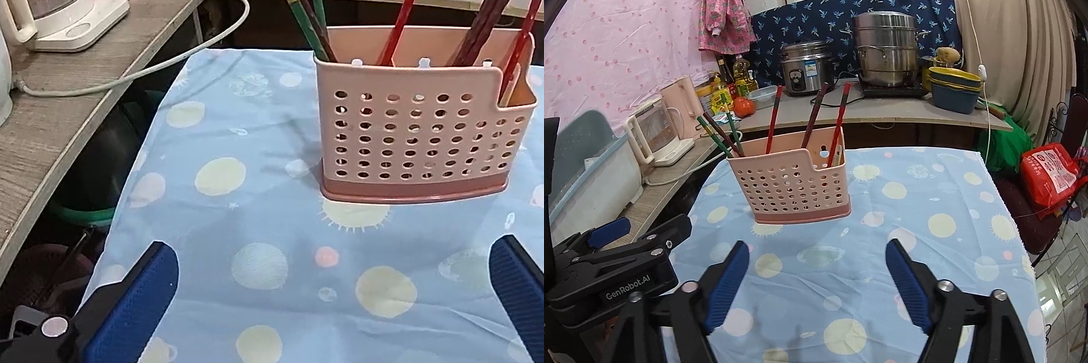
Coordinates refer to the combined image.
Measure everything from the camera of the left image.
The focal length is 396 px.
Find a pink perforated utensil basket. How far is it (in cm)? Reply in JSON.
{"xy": [421, 126], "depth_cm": 30.2}
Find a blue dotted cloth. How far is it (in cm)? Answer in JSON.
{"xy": [330, 327], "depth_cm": 27.0}
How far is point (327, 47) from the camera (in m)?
0.29
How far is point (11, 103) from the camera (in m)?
0.38
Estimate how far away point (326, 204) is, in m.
0.36
